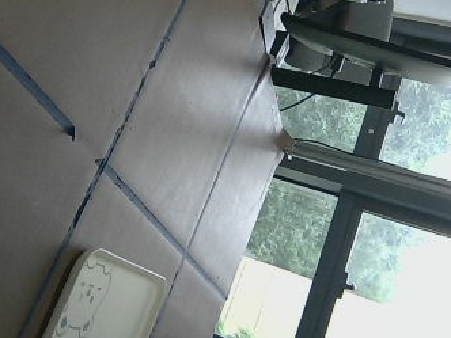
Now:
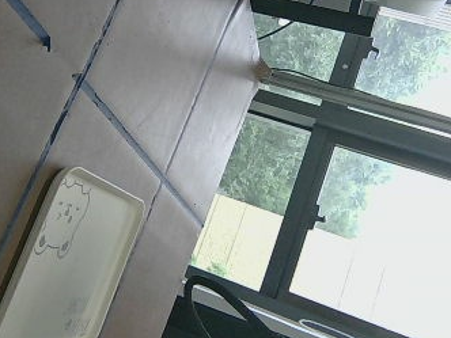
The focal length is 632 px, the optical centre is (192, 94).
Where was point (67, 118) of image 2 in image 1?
[89, 202]
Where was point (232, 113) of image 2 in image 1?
[256, 184]
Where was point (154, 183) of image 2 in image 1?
[176, 260]
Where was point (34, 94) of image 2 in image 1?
[58, 181]
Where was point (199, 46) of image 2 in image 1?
[220, 123]
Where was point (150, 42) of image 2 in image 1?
[171, 123]
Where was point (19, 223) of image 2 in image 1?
[41, 306]
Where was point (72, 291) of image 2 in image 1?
out of view
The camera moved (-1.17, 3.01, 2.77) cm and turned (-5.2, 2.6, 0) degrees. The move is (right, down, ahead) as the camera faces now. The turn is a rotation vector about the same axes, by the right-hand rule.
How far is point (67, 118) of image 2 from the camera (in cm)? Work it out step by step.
Match in image 1: (89, 202)
Lens distortion: small
Corrected for the turn = (89, 202) rotated by (5.2, -2.6, 0) degrees = (61, 144)
Parallax in y = 144 - 118 = 26 px
Pixels from centre = 144 - 94 = 50 px
Depth = (focal length * move down - pixels from centre * move ahead) / parallax = (632 * 3.01 - 50 * 2.77) / 26 = (1902.32 - 138.5) / 26 = 1763.82 / 26 = 67.8 cm
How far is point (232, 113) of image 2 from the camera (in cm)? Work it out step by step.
Match in image 1: (256, 184)
Lens distortion: small
Corrected for the turn = (256, 184) rotated by (5.2, -2.6, 0) degrees = (227, 126)
Parallax in y = 126 - 113 = 13 px
Pixels from centre = 126 - 94 = 32 px
Depth = (focal length * move down - pixels from centre * move ahead) / parallax = (632 * 3.01 - 32 * 2.77) / 13 = (1902.32 - 88.64) / 13 = 1813.68 / 13 = 139.5 cm
